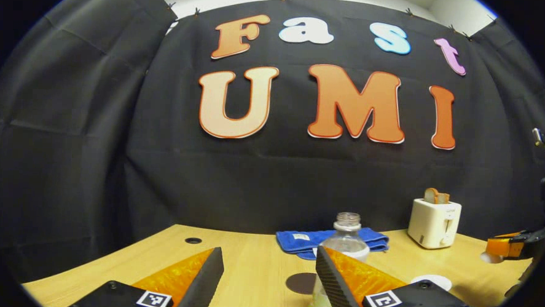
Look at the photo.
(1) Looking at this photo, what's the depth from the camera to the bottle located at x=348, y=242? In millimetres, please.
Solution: Maybe 180 millimetres.
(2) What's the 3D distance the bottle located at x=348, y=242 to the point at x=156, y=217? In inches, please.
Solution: Looks like 28.7 inches.
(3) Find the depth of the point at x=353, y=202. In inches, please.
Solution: It's roughly 25.0 inches from the lens.
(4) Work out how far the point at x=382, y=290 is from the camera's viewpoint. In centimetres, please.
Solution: Approximately 6.7 centimetres.
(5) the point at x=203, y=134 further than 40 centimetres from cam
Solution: Yes
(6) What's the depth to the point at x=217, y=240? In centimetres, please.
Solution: Its depth is about 54.1 centimetres.
